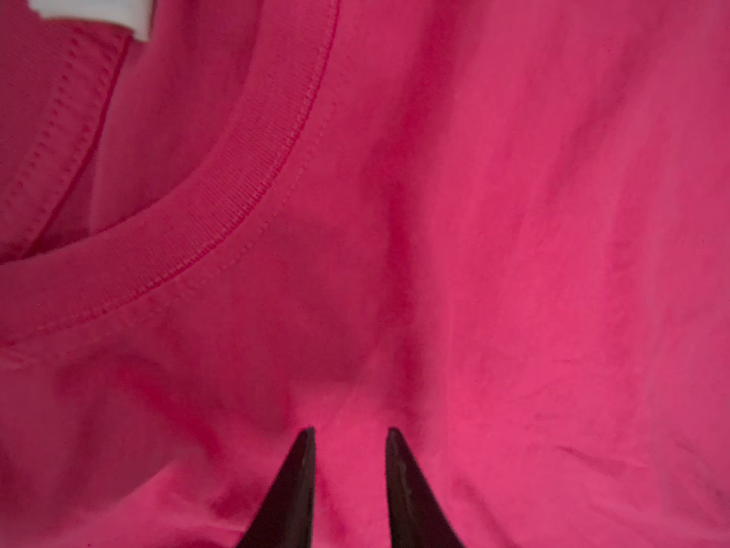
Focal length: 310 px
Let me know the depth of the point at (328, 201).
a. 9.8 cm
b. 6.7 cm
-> a
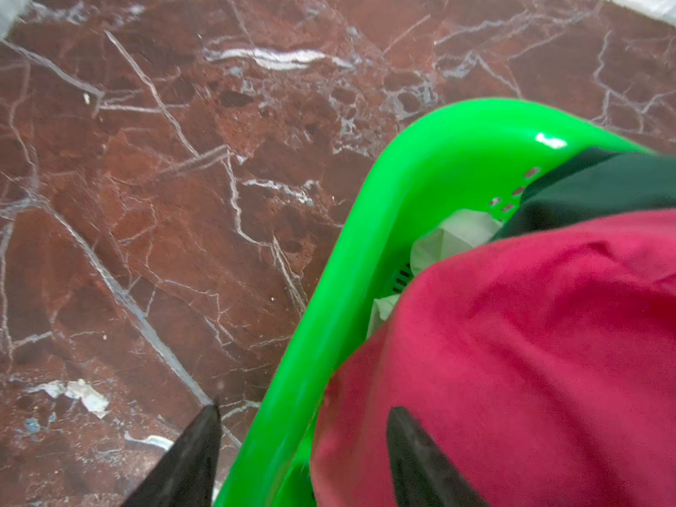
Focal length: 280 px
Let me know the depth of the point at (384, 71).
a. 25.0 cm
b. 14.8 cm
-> a
